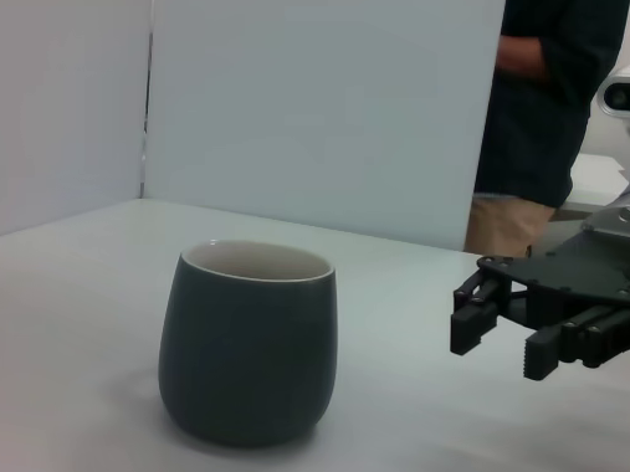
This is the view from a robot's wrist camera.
Tell me if the spot at (20, 394) is nearer to the camera than 900 millimetres.
(a) Yes (b) No
=> a
camera-to-spot at (321, 204) minus camera-to-spot at (61, 308)?
(a) 362 millimetres (b) 206 millimetres (c) 67 millimetres (d) 117 millimetres
=> a
What's the distance from my viewpoint to the spot at (269, 71)?
(a) 2556 millimetres (b) 1508 millimetres (c) 4332 millimetres (d) 890 millimetres
=> d
Give me the range from the camera to the spot at (239, 217).
(a) 913 millimetres (b) 364 millimetres (c) 230 millimetres (d) 577 millimetres
=> a
